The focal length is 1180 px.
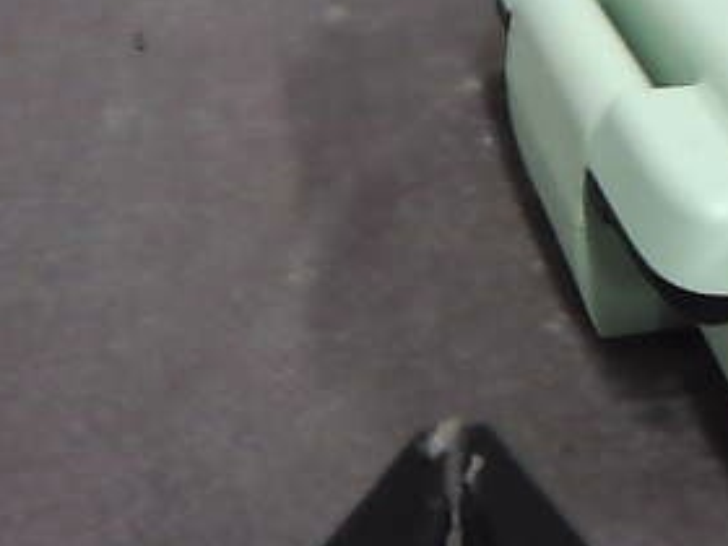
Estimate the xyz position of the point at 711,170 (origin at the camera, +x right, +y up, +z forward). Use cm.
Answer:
(6.7, 2.0, 22.3)

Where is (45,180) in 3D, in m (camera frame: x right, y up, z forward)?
(-0.098, 0.029, 0.372)

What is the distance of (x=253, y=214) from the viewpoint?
13.94 inches

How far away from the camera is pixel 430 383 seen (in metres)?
0.295

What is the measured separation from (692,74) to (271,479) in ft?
0.430

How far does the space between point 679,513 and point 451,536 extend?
16.2 cm

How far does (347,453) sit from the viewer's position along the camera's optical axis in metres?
0.278

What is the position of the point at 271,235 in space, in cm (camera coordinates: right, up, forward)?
(-2.7, 1.1, 34.5)

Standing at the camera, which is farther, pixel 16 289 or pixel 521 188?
pixel 521 188

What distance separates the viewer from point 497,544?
0.095m

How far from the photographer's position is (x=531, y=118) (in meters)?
0.321

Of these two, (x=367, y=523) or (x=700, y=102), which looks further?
(x=700, y=102)

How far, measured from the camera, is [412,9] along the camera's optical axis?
0.462 meters

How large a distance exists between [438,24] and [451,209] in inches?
4.90

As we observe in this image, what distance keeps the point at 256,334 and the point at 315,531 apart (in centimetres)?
6.7

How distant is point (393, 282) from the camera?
0.327 meters

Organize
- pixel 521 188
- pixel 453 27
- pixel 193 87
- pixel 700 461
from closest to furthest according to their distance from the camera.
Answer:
pixel 700 461 < pixel 521 188 < pixel 193 87 < pixel 453 27

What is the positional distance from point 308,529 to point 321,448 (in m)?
0.023

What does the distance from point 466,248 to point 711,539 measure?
11.4 centimetres

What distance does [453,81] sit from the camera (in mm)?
414

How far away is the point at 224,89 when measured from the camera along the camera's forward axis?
16.29 inches

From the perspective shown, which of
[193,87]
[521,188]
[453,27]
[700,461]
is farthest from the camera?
[453,27]

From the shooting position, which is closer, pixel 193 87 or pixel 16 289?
pixel 16 289
